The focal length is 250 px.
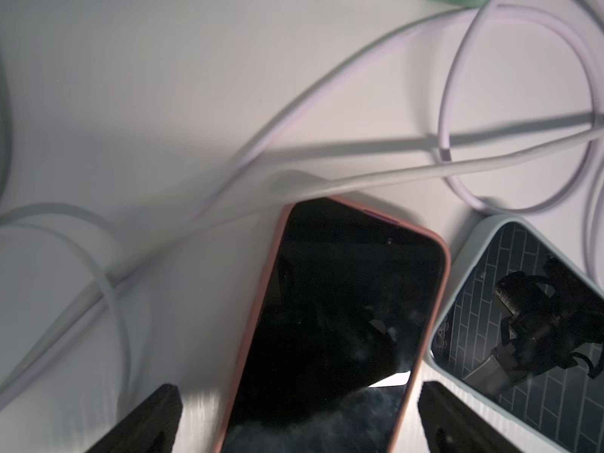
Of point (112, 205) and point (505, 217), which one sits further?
point (505, 217)

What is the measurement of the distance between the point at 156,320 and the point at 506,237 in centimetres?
15.0

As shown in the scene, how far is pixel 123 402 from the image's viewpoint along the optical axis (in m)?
0.091

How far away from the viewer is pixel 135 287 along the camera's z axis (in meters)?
0.091

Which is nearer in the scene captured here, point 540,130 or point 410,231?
point 410,231

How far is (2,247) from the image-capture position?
0.083 metres

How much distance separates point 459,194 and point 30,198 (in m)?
0.164

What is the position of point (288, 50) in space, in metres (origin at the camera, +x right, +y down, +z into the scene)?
(-0.005, -0.062, 0.098)

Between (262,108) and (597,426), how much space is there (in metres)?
0.213

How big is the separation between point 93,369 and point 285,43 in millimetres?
132

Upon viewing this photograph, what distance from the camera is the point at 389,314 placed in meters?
0.102

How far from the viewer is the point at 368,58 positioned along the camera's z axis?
104mm

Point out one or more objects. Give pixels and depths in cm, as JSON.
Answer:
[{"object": "pink-cased phone", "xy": [338, 313], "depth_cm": 9.8}]

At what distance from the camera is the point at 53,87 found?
8.5 cm

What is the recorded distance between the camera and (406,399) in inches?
4.14

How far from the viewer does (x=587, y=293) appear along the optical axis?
0.119 metres

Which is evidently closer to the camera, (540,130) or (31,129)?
(31,129)

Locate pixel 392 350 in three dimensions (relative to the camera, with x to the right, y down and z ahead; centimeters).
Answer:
(3.7, 4.8, 10.3)
